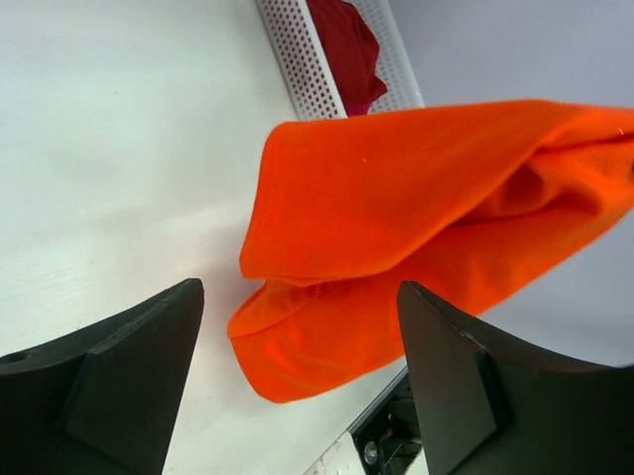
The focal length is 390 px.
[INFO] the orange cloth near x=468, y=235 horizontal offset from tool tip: 7.8 cm right
